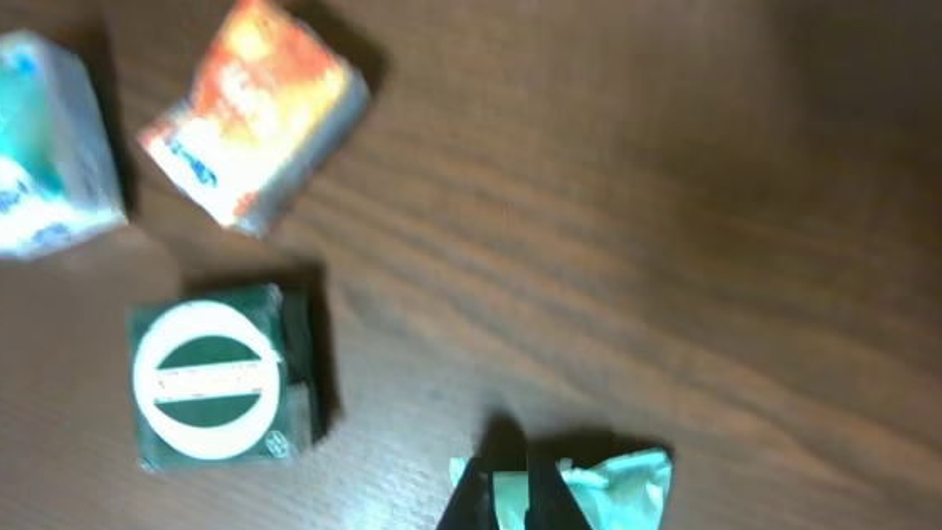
### Estimate the left/right move needed to align the gripper with the small green box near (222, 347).
10 cm left

### The wipes pack near (42, 204) — left of the gripper or not?
yes

### How much up-down offset separates the wipes pack near (42, 204) from the TCP's approach line in the tool frame?
2 cm up

### Along the approach vector, what's the offset from the TCP to the small green box?
10 cm

### Please report the distance between the lens and the wipes pack near (42, 204).
20 cm

